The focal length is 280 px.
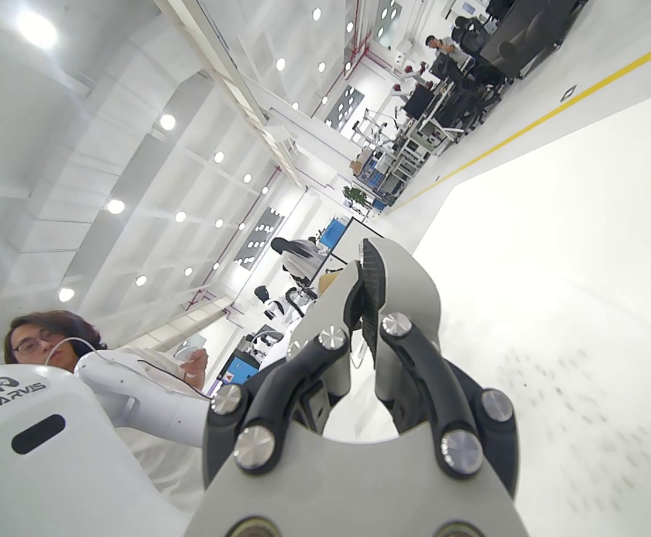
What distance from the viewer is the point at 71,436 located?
367mm

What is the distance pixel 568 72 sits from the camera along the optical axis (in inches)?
81.00

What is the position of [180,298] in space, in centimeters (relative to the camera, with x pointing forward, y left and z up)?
(597.4, 300.6, -62.1)

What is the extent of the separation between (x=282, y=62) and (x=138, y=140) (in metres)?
2.653

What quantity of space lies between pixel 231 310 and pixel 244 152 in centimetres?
329.9

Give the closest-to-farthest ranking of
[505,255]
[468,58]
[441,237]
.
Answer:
1. [505,255]
2. [441,237]
3. [468,58]

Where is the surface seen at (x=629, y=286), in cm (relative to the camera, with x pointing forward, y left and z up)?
(17.9, -22.4, -1.4)

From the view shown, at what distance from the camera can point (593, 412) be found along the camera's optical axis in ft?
0.527

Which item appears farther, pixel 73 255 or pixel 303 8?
pixel 303 8

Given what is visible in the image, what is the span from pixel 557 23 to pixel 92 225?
18.821 ft

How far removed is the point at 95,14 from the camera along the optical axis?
6.868 feet

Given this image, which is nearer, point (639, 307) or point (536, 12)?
point (639, 307)

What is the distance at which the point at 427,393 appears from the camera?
0.069 m

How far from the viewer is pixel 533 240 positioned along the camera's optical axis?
1.031 feet

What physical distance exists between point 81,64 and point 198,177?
7.426 ft

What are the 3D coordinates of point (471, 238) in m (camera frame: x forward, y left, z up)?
(0.476, -0.262, 0.053)

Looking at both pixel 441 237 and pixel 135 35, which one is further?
pixel 135 35

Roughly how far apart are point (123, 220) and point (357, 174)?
4013 mm

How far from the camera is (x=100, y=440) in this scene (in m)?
0.394

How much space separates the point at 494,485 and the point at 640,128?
0.389 metres

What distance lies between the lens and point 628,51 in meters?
1.390

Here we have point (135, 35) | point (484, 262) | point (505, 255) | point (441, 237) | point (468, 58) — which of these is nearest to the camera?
point (505, 255)

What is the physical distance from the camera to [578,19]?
2.406m
